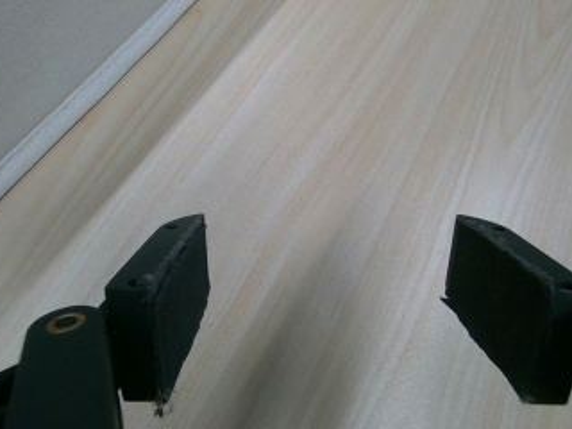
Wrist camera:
Estimate how far from the lens the spot at pixel (x=378, y=179) is. Roughly is fine.
Answer: 17 centimetres.
Which of the two, the spot at pixel (x=397, y=299) or the spot at pixel (x=429, y=59), is further from the camera?
Answer: The spot at pixel (x=429, y=59).
Depth estimate for the spot at pixel (x=435, y=388), please. Roughly is fine.
Answer: 14 centimetres.
Quick check: how far is the spot at pixel (x=429, y=59) from the spot at pixel (x=143, y=324)? Roughly is fine.
Answer: 20 centimetres.
For this image, is the spot at pixel (x=222, y=277) less than 30 centimetres away from the camera?
Answer: Yes.
Camera-to-spot at pixel (x=143, y=324) range? Roughly is fine.
Answer: 7 centimetres.
I'd like the distance from the camera to the spot at pixel (x=394, y=40). Roughly is fine.
Answer: 21 centimetres.
